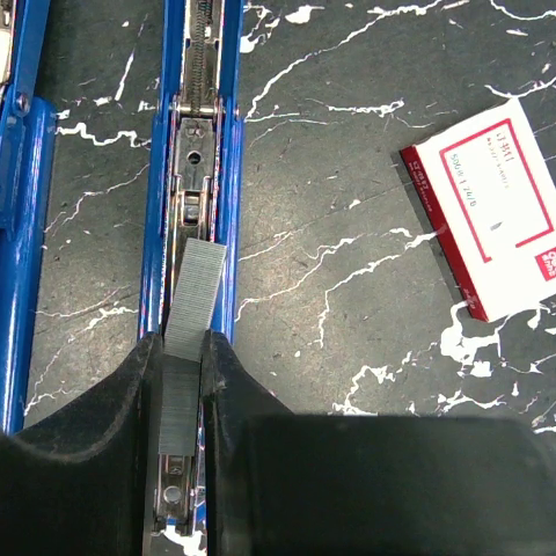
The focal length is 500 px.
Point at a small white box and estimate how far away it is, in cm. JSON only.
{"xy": [476, 167], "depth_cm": 17.0}
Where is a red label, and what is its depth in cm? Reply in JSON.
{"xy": [554, 265], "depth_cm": 17.3}
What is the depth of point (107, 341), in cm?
18.8
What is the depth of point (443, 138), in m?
0.169
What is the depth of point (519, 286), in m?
0.174
